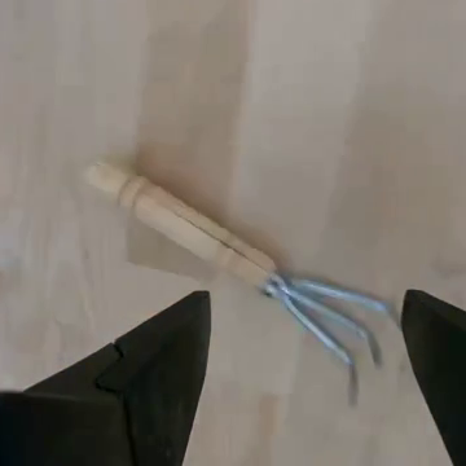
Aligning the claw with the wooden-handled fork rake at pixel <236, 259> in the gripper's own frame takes 2.3 cm to the left and 2.2 cm down.
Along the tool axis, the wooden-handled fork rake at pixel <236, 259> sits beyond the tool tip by 8.2 cm.
